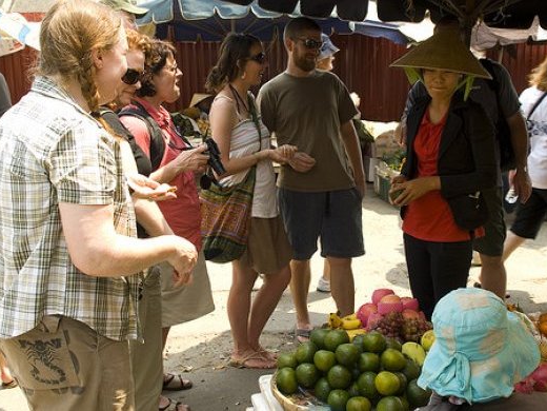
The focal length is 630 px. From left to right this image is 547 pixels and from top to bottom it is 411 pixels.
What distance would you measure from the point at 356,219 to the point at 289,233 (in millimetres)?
442

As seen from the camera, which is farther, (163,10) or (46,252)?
(163,10)

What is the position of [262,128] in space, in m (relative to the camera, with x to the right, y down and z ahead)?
(-0.06, -0.46, 3.70)

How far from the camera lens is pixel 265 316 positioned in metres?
3.98

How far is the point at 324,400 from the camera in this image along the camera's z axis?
2353 mm

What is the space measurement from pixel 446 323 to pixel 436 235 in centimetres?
157

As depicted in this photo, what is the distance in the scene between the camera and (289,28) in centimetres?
386

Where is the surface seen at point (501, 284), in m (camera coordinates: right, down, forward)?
(1.51, 0.52, 4.11)

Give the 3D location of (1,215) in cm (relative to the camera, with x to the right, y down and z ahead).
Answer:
(-77, 3, 182)

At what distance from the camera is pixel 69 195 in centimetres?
172

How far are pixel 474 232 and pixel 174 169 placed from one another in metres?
1.54

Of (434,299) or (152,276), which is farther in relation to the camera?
(434,299)

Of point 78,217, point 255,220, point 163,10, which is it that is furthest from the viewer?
point 163,10

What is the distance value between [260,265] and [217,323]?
1126 millimetres

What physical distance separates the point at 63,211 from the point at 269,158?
202cm

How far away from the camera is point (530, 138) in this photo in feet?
15.6

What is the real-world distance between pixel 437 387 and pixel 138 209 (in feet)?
4.23

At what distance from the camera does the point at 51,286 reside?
1.84 m

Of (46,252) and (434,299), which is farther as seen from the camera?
(434,299)

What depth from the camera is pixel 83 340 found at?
1.91 metres

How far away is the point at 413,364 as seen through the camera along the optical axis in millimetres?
2420

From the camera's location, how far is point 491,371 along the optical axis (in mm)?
1612

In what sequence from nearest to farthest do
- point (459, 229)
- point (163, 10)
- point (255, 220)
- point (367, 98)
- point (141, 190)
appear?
point (141, 190) → point (459, 229) → point (255, 220) → point (163, 10) → point (367, 98)
